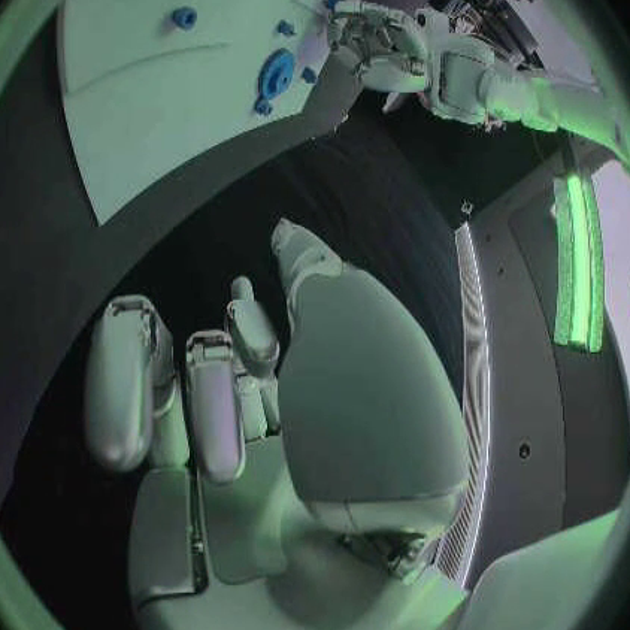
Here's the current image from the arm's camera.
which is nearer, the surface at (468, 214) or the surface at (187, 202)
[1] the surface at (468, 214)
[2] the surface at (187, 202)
2
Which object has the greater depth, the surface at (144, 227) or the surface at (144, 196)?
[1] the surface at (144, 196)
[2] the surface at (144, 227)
2
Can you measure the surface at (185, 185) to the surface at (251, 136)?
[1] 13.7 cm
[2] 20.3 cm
1
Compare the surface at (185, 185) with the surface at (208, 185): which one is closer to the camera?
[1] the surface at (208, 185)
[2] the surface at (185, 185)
2
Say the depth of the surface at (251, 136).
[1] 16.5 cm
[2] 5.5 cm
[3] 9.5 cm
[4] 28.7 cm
4
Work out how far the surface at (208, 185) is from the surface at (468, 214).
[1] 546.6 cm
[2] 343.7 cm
2
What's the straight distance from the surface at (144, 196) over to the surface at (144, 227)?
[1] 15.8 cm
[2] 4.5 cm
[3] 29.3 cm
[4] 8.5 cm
2
